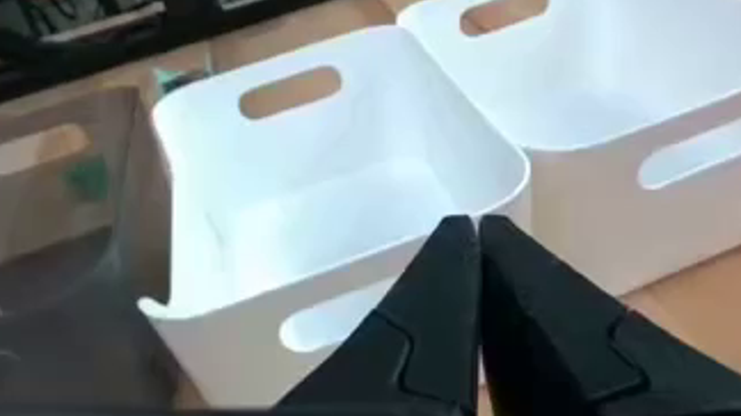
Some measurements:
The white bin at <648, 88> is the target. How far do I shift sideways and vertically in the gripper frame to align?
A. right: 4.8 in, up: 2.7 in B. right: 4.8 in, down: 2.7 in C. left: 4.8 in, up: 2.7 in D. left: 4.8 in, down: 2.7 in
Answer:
B
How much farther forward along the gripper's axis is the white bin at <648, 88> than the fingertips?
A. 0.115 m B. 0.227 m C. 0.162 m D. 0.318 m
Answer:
D
